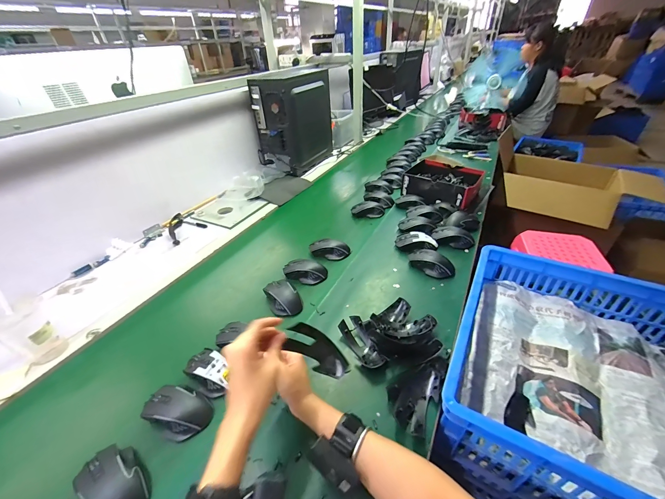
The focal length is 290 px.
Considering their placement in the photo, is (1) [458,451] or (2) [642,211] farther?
(2) [642,211]

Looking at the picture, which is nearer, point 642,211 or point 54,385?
point 54,385

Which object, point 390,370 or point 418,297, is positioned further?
point 418,297

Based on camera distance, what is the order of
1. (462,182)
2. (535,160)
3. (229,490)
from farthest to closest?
(535,160) > (462,182) > (229,490)

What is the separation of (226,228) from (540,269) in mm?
914

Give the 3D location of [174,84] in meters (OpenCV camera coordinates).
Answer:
(-0.602, -0.631, 1.088)

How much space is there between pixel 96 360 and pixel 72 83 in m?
0.799

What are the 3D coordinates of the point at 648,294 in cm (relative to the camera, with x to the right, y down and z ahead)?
(68.5, 9.7, 61.9)

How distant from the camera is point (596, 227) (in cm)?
138.9

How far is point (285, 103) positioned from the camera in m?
1.108

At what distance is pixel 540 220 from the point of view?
1523mm

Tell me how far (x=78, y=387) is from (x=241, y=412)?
18.37 inches

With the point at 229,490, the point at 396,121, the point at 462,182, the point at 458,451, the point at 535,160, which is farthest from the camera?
the point at 396,121

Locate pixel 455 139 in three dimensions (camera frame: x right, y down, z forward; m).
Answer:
(0.691, -0.616, 1.604)

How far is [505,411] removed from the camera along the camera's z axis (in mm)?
506

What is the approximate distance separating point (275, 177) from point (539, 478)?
118.8 cm

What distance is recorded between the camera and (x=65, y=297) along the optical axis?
0.733 m

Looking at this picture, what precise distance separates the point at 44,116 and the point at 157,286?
47.9cm

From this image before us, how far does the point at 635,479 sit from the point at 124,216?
51.39 inches

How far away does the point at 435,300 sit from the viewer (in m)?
0.663

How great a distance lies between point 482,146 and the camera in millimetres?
1433

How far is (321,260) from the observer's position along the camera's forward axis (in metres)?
0.827

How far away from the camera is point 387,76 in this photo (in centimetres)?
199.7
